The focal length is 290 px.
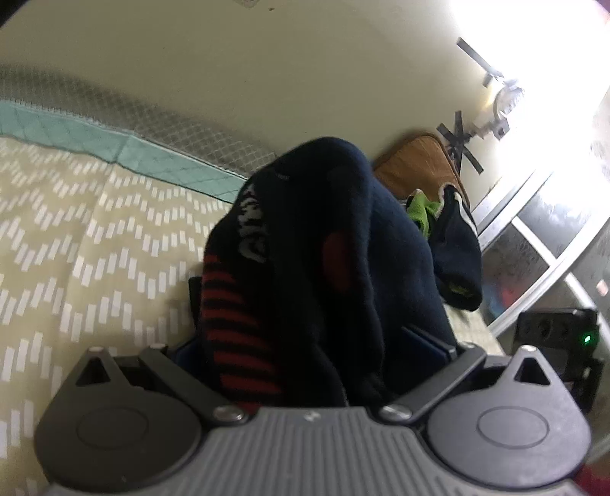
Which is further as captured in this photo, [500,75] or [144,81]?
[500,75]

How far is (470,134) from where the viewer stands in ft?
1.679

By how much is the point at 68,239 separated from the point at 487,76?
698 mm

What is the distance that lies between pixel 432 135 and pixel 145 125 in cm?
50.9

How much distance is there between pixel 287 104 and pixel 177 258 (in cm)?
31.5

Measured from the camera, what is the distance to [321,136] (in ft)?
1.456

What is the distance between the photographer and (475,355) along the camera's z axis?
81mm

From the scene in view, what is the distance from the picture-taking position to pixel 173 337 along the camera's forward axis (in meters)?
0.145

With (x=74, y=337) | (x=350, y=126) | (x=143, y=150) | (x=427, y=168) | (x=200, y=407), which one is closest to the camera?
(x=200, y=407)

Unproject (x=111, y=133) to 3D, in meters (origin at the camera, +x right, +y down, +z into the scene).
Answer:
(-0.230, -0.148, 0.242)

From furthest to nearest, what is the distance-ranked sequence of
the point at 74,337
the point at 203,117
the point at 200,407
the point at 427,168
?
the point at 427,168 > the point at 203,117 > the point at 74,337 > the point at 200,407

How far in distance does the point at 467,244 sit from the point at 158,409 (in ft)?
1.866

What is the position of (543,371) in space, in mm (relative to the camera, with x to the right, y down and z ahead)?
(74, 35, 63)

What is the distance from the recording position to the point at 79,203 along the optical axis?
0.511 ft

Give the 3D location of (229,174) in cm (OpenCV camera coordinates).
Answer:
(-10.5, -11.2, 34.2)

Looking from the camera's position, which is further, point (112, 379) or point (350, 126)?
point (350, 126)

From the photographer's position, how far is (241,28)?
278mm

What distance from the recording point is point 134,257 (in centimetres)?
16.3

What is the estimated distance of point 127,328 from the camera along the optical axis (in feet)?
0.426

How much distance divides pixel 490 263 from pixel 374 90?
23.78 inches

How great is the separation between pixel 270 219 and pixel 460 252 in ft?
1.600

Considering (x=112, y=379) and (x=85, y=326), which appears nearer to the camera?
(x=112, y=379)

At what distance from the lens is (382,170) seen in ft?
1.683
